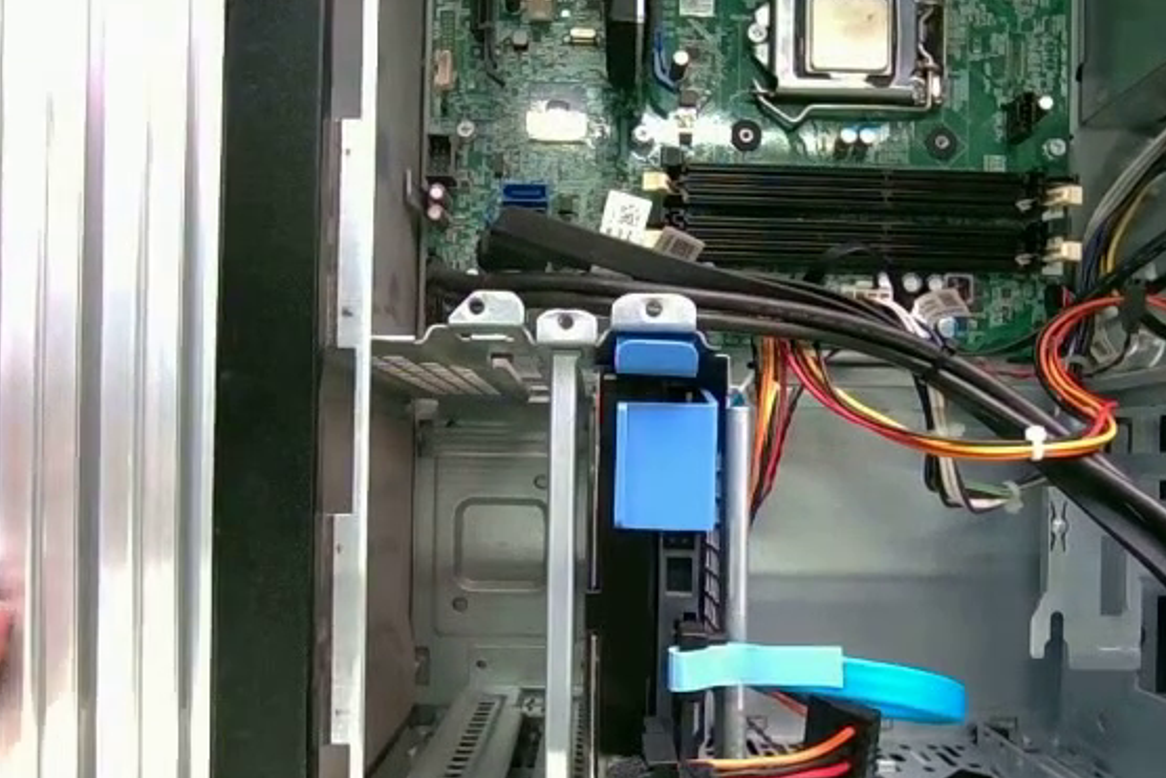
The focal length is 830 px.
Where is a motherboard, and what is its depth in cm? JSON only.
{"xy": [776, 110], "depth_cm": 30.9}
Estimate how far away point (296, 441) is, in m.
0.152
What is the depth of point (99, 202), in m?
0.322
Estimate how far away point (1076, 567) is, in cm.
27.1
